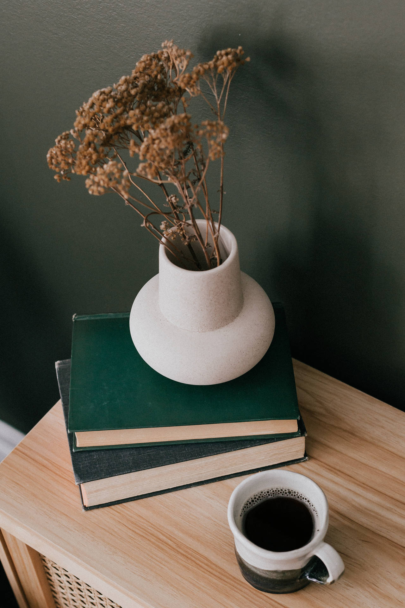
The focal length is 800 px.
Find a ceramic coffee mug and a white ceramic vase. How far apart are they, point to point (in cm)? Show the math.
Ceramic coffee mug: pixel (283, 562), depth ~ 63.7 cm
White ceramic vase: pixel (202, 319), depth ~ 69.3 cm
Gap in the image plane ~ 20.4 cm
Depth gap = 69.3 - 63.7 = 5.6 cm
Total distance = sqrt(gap in the image plane**2 + depth gap**2) = sqrt(20.4**2 + 5.6**2) = 21.2 cm
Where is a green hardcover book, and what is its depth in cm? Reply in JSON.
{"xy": [167, 402], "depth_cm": 74.3}
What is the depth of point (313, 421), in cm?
79.7
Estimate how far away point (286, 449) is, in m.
0.75
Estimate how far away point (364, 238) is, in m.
0.75
